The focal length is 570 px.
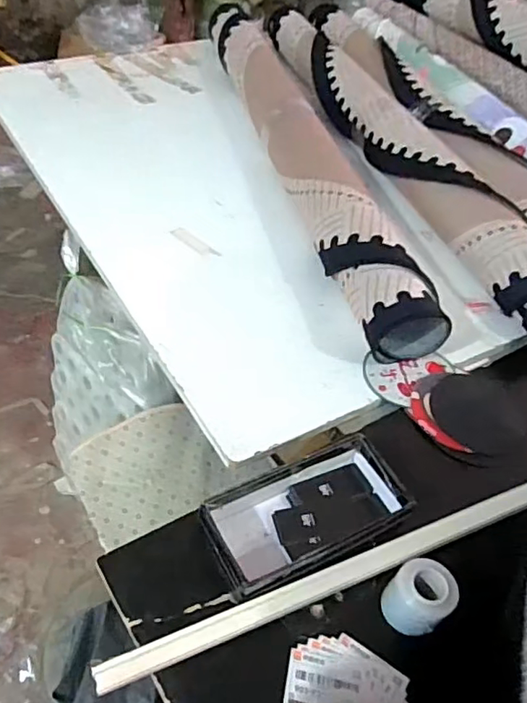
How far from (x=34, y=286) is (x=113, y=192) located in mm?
1072

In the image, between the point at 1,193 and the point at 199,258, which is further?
the point at 1,193

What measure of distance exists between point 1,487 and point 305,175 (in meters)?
1.080

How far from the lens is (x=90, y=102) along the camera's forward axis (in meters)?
1.286

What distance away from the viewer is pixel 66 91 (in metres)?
1.302

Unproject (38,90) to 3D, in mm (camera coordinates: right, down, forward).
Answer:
(-490, -556, 1282)

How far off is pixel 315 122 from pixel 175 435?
61.6cm

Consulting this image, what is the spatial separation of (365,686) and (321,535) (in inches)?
6.13

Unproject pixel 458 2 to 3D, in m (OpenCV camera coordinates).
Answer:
(0.446, -0.800, 1.478)

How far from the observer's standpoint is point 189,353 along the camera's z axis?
80.8 cm

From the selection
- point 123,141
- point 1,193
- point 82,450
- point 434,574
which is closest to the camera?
point 434,574

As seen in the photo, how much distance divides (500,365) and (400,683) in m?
0.497

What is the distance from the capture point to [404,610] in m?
0.544

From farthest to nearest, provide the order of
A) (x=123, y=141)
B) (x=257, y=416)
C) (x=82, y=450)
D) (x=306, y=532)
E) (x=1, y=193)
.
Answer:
1. (x=1, y=193)
2. (x=123, y=141)
3. (x=82, y=450)
4. (x=257, y=416)
5. (x=306, y=532)

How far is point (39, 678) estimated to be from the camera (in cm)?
112.5

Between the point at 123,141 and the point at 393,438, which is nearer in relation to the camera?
the point at 393,438

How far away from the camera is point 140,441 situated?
1.039 m

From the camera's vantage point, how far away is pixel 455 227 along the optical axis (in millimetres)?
1072

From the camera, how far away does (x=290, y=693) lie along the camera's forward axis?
20.34 inches

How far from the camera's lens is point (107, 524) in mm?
982

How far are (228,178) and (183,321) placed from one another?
372 millimetres

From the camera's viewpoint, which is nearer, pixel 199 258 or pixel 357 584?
pixel 357 584

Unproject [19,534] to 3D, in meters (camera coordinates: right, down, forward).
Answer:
(-0.609, 0.455, 1.340)
